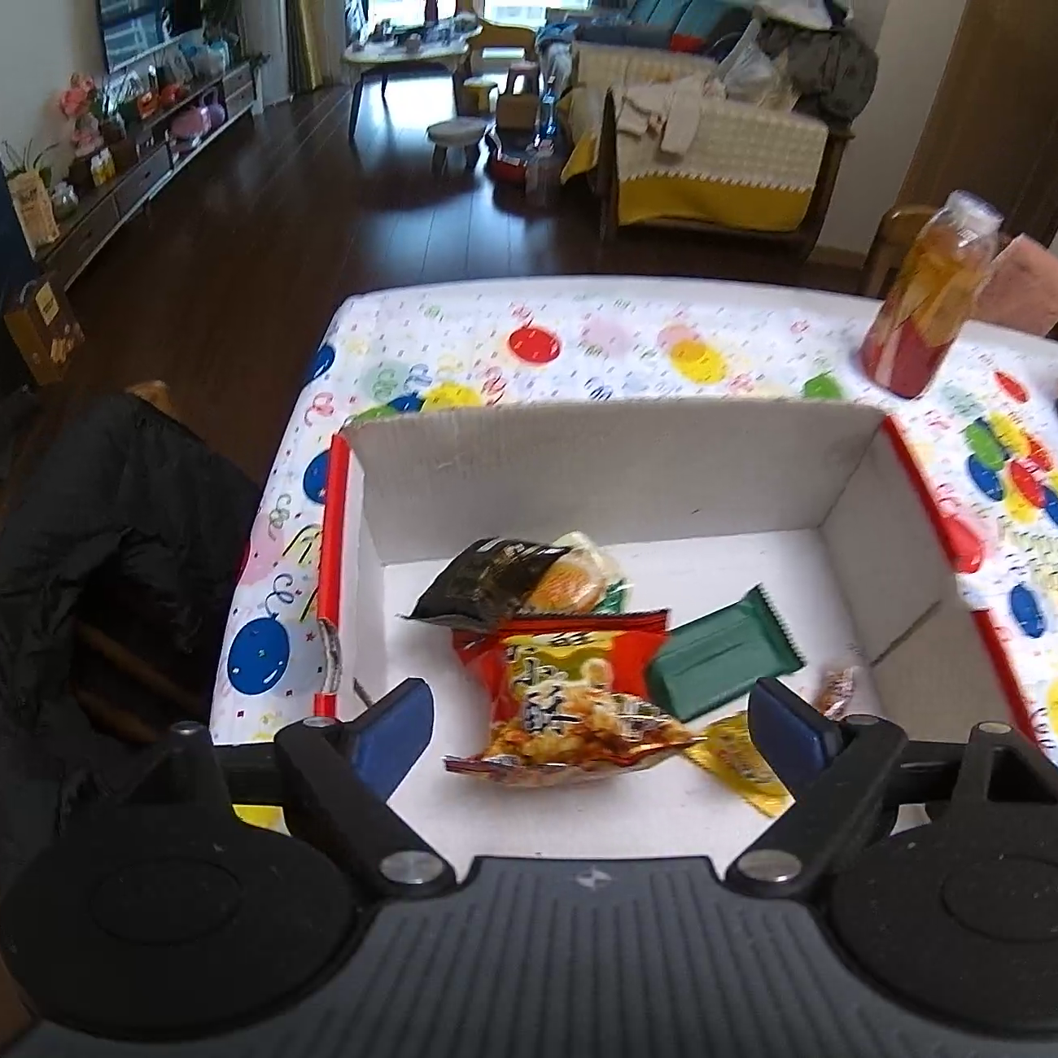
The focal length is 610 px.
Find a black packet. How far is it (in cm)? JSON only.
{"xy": [487, 583], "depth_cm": 27.4}
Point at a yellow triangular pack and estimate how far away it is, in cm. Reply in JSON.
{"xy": [741, 762], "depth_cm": 27.8}
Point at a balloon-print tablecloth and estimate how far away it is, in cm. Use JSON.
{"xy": [639, 343], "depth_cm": 47.2}
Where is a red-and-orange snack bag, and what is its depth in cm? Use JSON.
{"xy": [573, 701], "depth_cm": 22.9}
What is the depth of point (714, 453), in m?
0.308
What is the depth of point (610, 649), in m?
0.257
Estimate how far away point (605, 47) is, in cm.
192.0
